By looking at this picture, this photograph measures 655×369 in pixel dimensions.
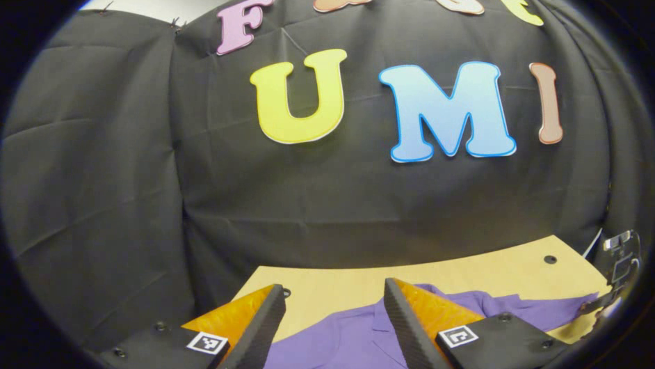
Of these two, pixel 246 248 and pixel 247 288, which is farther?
pixel 246 248

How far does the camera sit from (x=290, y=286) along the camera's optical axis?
0.63 meters

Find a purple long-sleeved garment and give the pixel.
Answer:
(363, 353)

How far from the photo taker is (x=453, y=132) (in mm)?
554

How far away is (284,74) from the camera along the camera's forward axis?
67.1 centimetres

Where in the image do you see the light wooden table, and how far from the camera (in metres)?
[328,294], 0.579 metres

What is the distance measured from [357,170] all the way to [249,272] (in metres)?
0.68

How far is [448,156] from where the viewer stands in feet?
1.89

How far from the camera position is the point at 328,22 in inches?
24.02

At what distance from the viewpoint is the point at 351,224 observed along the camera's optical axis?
0.69 metres

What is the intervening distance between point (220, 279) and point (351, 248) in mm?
721

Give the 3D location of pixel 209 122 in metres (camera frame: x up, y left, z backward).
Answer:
(0.292, 0.488, -0.796)

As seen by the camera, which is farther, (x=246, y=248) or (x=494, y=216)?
(x=246, y=248)

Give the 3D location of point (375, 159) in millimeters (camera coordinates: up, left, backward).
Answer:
(85, -142, -638)

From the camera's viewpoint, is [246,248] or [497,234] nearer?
[497,234]

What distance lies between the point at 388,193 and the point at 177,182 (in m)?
0.98

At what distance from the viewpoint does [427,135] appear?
58.2 cm

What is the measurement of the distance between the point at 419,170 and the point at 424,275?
0.35 meters

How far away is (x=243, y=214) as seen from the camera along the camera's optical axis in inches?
31.51
